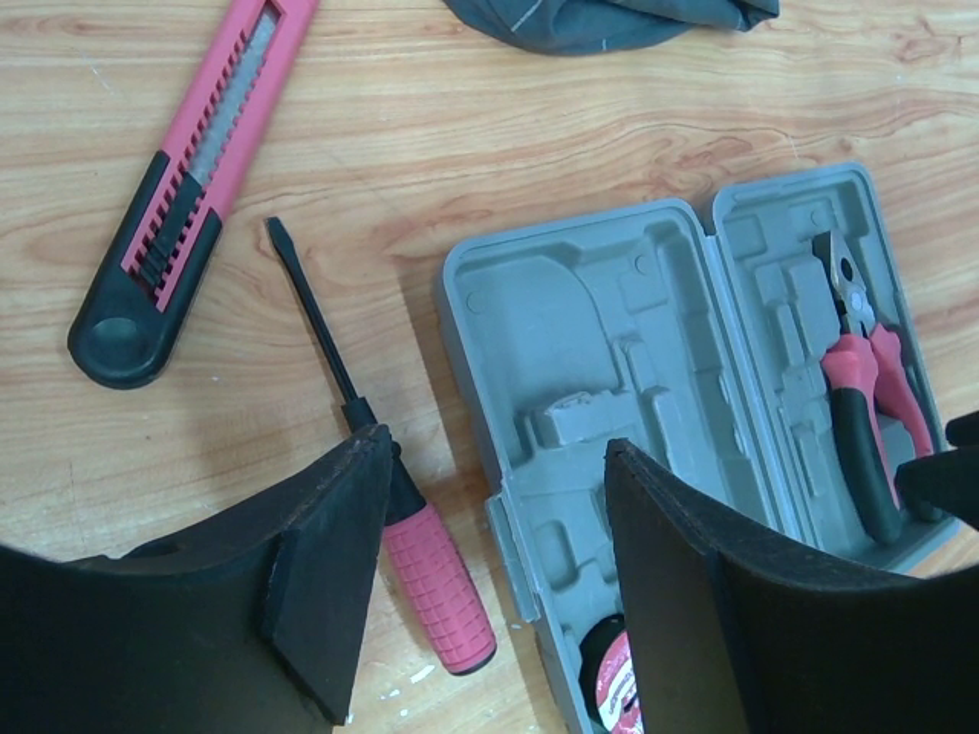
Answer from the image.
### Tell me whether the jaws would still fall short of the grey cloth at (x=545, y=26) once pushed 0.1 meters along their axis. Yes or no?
Yes.

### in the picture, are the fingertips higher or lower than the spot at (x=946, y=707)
Higher.

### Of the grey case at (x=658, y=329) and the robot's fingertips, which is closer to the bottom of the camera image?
The robot's fingertips.

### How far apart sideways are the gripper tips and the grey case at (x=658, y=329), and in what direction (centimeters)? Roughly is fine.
right 7

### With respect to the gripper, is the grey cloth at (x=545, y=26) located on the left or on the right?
right

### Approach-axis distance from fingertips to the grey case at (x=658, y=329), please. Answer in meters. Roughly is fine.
0.10

